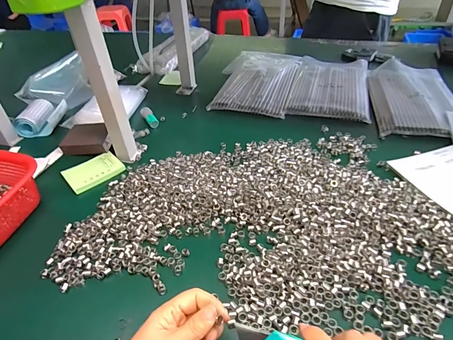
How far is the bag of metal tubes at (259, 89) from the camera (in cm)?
82.8
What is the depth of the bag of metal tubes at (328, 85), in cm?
79.8
